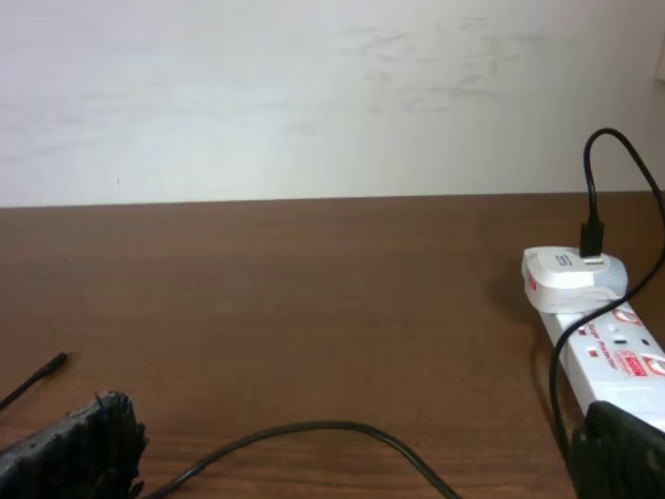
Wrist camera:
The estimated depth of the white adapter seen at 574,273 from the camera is 332 millimeters.
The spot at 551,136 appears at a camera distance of 566 millimeters.
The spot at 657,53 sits 509 millimeters from the camera.
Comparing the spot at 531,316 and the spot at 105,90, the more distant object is the spot at 105,90.
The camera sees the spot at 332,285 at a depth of 447 millimeters.
